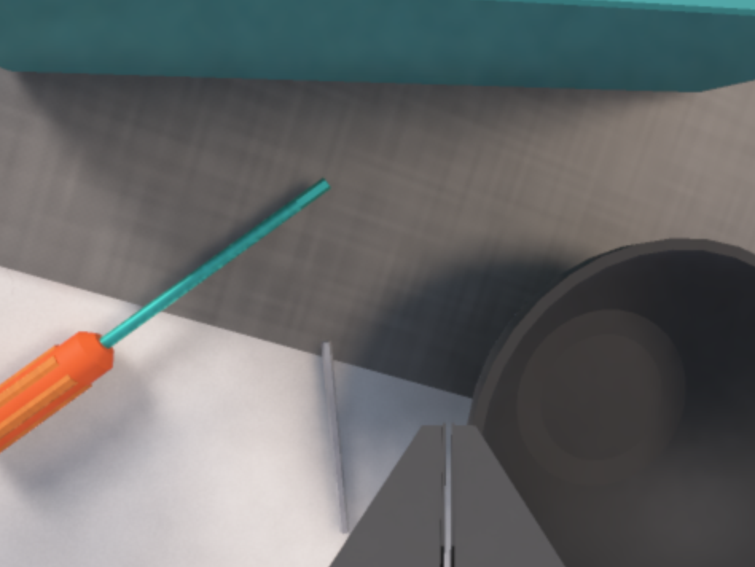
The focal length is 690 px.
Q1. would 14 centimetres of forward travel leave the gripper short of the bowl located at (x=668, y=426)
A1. No

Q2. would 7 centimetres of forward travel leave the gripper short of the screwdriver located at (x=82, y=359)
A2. No

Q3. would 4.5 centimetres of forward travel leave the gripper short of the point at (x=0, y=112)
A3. Yes

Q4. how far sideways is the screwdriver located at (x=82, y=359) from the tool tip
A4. 9.6 centimetres to the left

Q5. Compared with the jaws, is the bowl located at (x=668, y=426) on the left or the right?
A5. Right

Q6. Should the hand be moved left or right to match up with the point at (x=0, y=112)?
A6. Left

